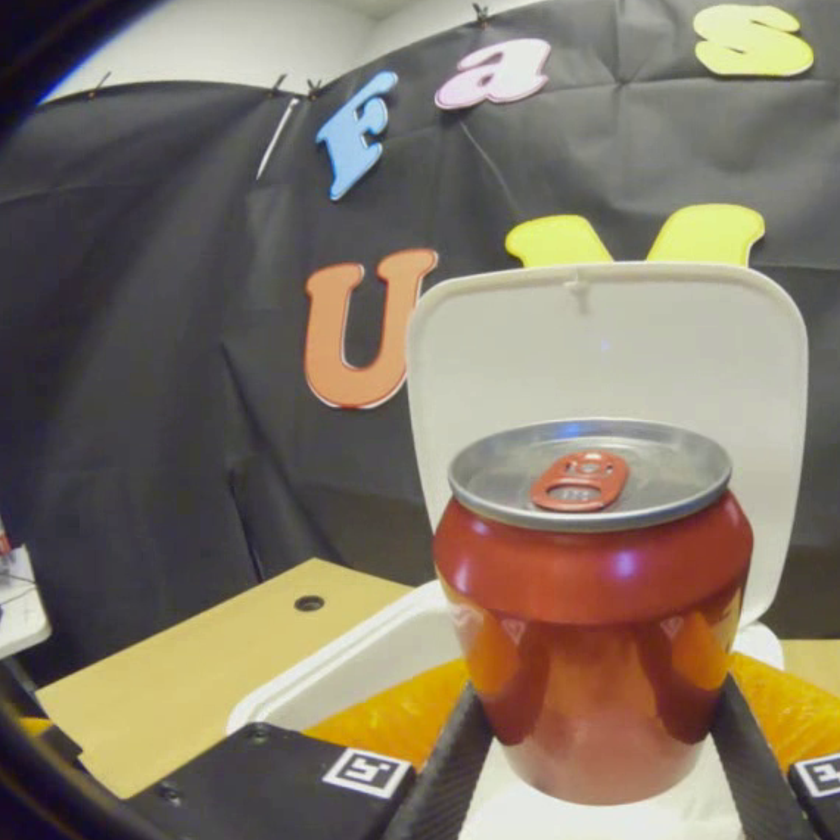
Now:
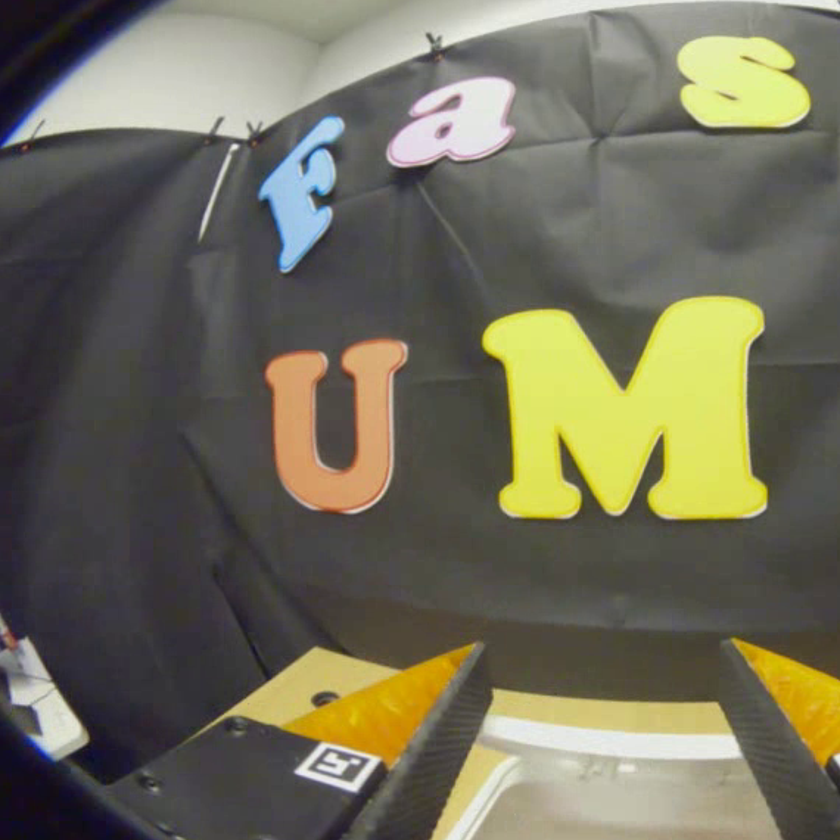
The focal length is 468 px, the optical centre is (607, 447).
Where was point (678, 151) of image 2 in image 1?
[691, 92]
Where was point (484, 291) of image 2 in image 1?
[511, 203]
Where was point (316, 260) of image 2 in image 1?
[363, 187]
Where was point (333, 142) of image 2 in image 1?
[387, 92]
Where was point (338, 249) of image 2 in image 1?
[384, 178]
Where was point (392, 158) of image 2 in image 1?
[439, 102]
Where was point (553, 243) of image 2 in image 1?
[575, 163]
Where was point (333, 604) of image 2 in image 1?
[336, 502]
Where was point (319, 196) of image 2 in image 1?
[371, 136]
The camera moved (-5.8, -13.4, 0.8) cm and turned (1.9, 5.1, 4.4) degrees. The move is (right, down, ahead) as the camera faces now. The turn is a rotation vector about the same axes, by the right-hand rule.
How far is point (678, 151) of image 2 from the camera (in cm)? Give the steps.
Match in image 1: (691, 92)
Lens distortion: too large to triangulate
Estimated depth ≈ 51.0 cm
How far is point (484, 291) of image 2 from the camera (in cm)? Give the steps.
Match in image 1: (511, 203)
Lens distortion: too large to triangulate
Estimated depth ≈ 58.9 cm
